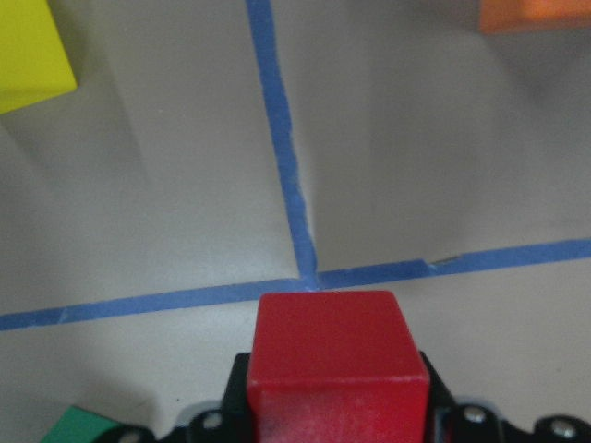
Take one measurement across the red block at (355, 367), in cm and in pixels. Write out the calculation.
Actual span ≈ 5.0 cm
Edges: (249, 367), (425, 367)
Span in pixels = 425 − 249 = 176 px
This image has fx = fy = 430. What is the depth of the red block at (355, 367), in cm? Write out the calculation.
Distance from the camera = focal length × actual span / span in pixels = 430 × 5.0 / 176 = 12.2 cm
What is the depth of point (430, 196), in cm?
18.9
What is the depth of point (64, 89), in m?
0.182
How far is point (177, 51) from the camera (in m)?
0.181
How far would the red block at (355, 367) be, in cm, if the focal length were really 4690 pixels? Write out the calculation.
Distance from the camera = focal length × actual span / span in pixels = 4690 × 5.0 / 176 = 133.2 cm
